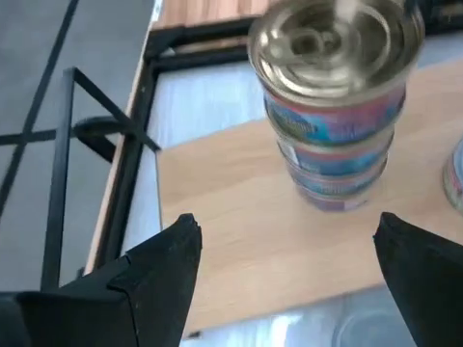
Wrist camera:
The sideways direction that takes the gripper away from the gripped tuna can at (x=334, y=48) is left.
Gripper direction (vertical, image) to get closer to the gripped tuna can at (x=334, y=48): up.
